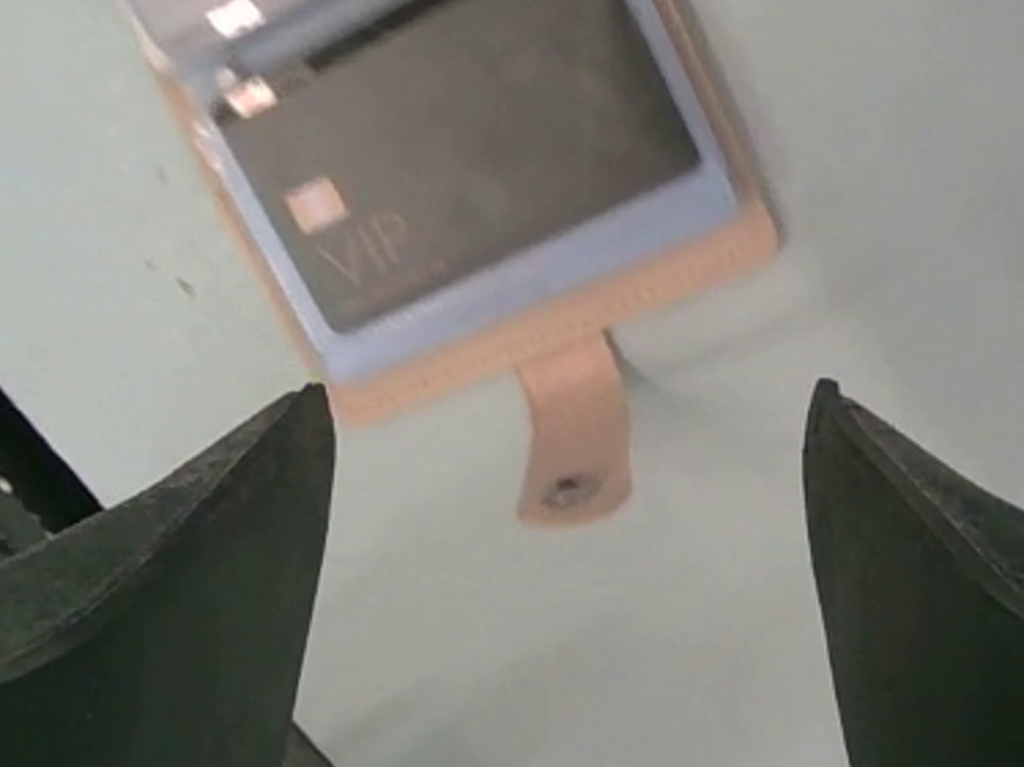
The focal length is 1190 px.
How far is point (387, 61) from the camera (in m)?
0.230
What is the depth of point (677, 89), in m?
0.224
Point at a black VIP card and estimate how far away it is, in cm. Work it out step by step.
Pixel: (483, 121)
Edge pixels: (274, 225), (644, 40)
Size in the image = √((644 − 274)² + (225 − 40)²) = 414 px
Physical size ≈ 8.5 cm
Depth = focal length × physical size / size in the image = 1190 × 8.5 / 414 = 24.4 cm
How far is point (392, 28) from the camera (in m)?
0.228
